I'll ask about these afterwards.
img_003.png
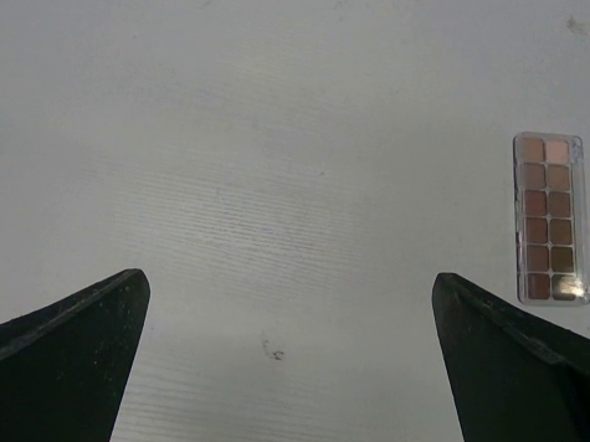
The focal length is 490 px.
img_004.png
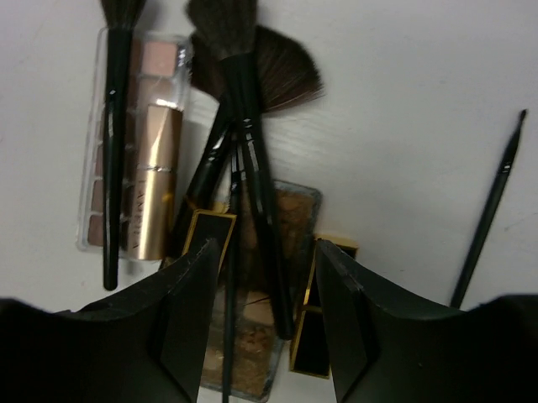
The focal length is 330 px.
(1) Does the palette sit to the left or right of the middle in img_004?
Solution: left
